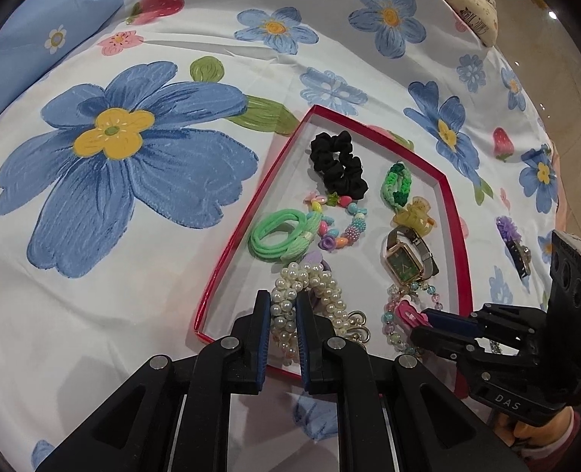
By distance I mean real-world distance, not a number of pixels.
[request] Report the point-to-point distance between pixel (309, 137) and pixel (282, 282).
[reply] 0.183m.
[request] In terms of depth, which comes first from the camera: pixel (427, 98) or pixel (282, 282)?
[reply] Pixel (282, 282).
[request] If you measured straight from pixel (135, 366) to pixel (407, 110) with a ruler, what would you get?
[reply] 0.535m.
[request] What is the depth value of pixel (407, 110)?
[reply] 0.378m.
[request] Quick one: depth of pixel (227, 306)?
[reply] 0.132m.
